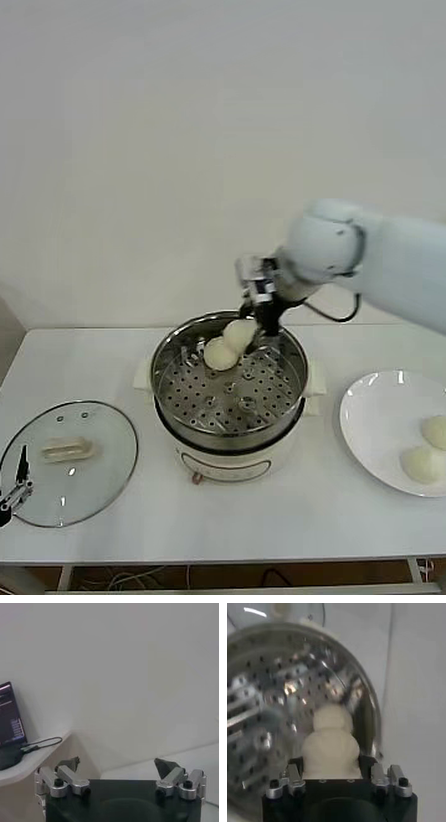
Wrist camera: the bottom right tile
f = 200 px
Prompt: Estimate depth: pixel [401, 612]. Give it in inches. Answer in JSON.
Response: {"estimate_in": 28.6}

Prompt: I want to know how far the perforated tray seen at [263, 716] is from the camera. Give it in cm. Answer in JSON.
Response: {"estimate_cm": 32.7}

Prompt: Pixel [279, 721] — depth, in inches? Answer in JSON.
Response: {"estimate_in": 13.3}

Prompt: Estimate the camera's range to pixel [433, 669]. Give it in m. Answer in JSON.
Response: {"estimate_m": 0.558}

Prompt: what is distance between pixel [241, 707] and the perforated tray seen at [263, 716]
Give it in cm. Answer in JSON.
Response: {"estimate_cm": 3.8}

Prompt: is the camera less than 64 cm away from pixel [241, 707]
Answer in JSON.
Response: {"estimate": true}

